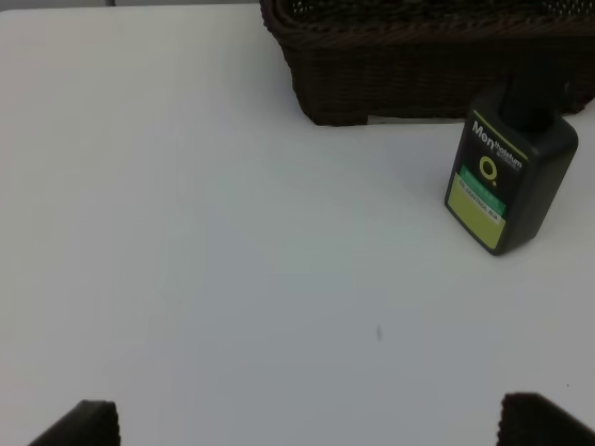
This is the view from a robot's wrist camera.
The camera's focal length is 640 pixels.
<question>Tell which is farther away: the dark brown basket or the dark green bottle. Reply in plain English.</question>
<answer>The dark brown basket is farther.</answer>
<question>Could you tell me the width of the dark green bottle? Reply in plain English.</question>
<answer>roughly 6.5 centimetres</answer>
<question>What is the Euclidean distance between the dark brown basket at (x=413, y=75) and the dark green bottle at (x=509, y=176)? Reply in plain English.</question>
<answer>approx 13.2 centimetres</answer>
